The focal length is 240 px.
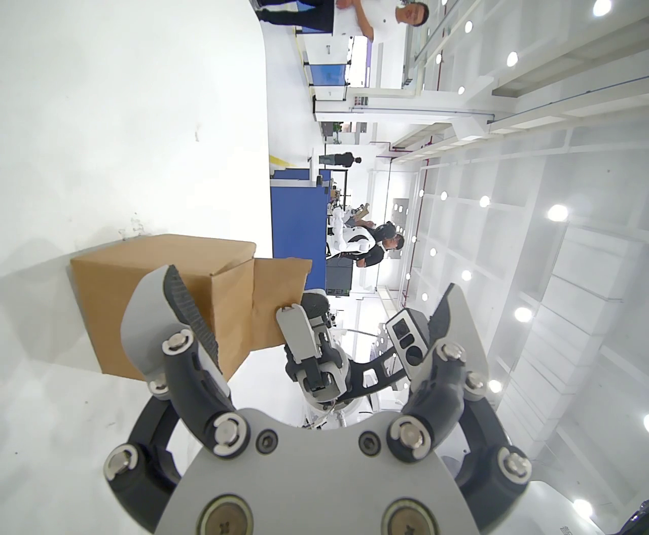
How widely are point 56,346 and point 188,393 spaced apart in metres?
0.12

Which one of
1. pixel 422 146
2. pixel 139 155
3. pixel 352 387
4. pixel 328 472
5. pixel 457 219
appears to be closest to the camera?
pixel 328 472

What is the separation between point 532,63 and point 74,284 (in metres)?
5.74

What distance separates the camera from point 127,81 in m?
0.15

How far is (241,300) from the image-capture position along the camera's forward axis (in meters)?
0.17

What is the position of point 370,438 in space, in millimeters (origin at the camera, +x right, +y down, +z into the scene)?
(14, 43, 61)

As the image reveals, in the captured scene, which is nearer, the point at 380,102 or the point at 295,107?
the point at 295,107

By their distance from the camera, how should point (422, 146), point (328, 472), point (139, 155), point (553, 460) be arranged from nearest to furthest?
point (328, 472), point (139, 155), point (553, 460), point (422, 146)

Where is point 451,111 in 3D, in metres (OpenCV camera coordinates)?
(2.735, -3.281, 4.705)

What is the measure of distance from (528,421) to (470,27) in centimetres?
767.0

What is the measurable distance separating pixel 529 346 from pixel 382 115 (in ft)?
17.91

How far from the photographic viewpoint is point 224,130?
309 millimetres

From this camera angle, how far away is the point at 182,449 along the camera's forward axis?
0.780 ft

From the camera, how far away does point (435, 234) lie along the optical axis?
6511 millimetres

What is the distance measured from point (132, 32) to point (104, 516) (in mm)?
334

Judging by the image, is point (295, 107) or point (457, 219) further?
point (457, 219)

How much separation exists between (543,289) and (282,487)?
5.77m

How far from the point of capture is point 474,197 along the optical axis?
532.4 cm

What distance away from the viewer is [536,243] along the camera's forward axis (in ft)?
13.71

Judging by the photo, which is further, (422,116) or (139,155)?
(422,116)

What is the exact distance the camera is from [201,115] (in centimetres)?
25.3

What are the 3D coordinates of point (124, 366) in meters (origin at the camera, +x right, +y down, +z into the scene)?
(-0.120, 0.058, 0.146)

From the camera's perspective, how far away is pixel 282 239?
1.16 meters
